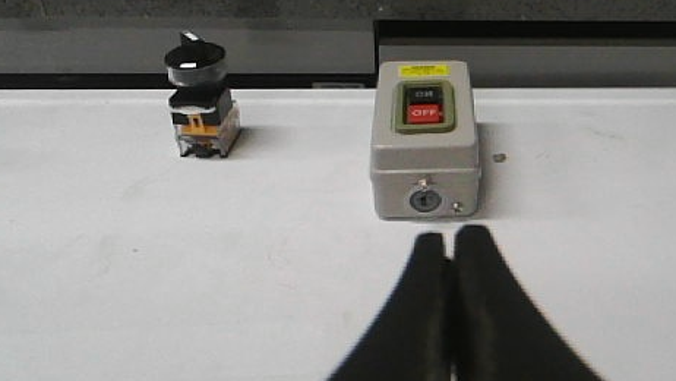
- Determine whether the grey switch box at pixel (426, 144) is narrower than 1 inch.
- No
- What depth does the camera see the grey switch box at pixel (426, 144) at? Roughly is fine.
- Around 0.38 metres.
